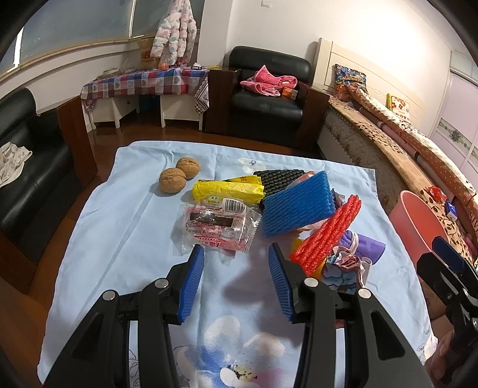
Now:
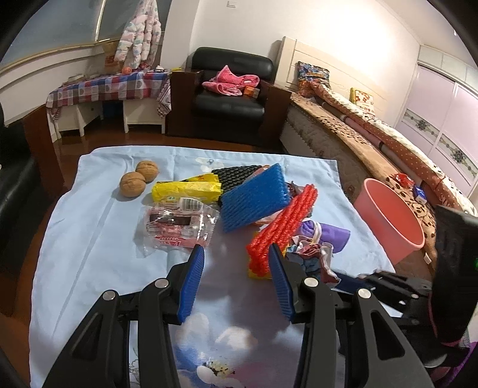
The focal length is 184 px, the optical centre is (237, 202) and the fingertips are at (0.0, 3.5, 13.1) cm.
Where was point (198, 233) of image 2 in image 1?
[239, 236]
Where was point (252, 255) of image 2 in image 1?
[296, 264]
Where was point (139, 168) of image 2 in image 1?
[180, 164]
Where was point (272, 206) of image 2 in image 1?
[316, 215]
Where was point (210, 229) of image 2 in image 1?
[251, 232]
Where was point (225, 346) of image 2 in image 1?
[253, 351]
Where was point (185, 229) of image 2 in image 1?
[226, 230]
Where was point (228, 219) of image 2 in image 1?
[269, 224]
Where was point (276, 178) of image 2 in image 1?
[322, 186]
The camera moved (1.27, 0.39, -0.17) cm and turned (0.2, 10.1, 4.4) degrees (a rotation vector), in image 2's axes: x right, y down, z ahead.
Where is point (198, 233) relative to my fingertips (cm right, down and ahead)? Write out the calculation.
In image 1: (239, 236)
Lens distortion: too large to triangulate
Depth ~ 18.8 cm
Right of the camera ~ -4.2 cm
Down from the camera ~ 3.2 cm
Offset = (right, down, depth) - fingertips = (-4.2, 3.2, 18.8) - (0.0, 3.5, 13.1) = (-4.2, -0.3, 5.7) cm
If I closed now, would that point be between the fingertips? no
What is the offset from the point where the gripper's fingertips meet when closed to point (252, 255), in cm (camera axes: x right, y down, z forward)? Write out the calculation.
In image 1: (296, 264)
Lens distortion: too large to triangulate
Depth ~ 13.7 cm
Right of the camera = (x - centre x) * depth / focal length = (252 - 237) * 13.7 / 184 = 1.1 cm
Down from the camera = (y - centre y) * depth / focal length = (255 - 202) * 13.7 / 184 = 3.9 cm
Offset = (right, down, depth) - fingertips = (1.1, 3.9, 13.7) - (0.0, 3.5, 13.1) = (1.1, 0.4, 0.6) cm
If I closed now, would that point be between the fingertips? yes
